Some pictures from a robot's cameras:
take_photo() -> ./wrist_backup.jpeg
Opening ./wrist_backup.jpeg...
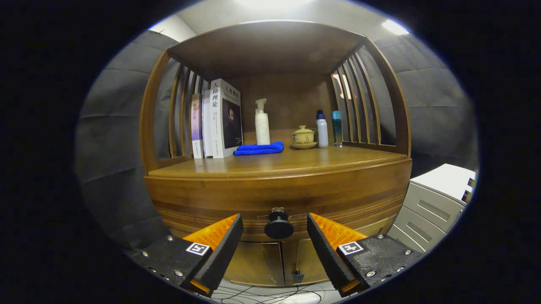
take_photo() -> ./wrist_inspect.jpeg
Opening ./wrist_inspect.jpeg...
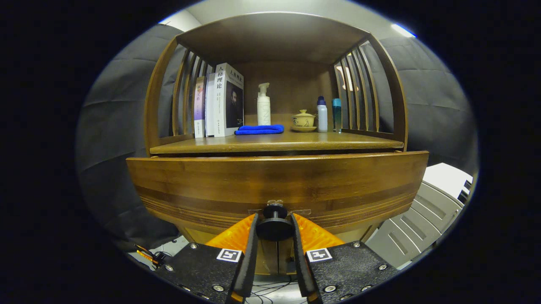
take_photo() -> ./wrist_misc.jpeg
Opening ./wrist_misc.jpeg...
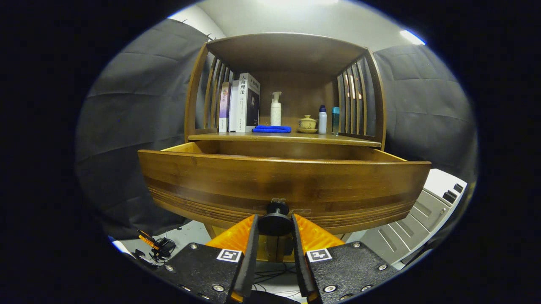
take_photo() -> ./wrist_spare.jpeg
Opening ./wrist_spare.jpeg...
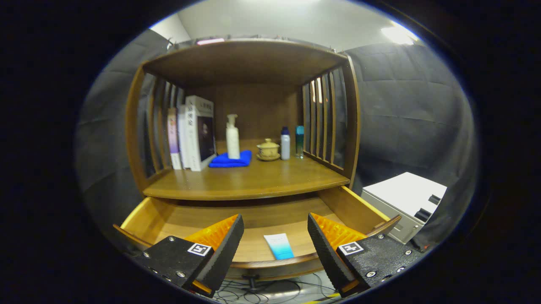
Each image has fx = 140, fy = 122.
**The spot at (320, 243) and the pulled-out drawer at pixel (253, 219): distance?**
About 26.9 cm, straight-line.

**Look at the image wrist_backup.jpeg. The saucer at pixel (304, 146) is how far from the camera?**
It's about 40.4 cm away.

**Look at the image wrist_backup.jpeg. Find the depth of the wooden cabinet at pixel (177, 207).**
I'd say 19.4 cm.

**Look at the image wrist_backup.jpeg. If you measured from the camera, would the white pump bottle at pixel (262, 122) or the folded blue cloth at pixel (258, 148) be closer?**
The folded blue cloth is the nearer one.

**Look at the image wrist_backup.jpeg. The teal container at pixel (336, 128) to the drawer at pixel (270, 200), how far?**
I get 38.3 cm.

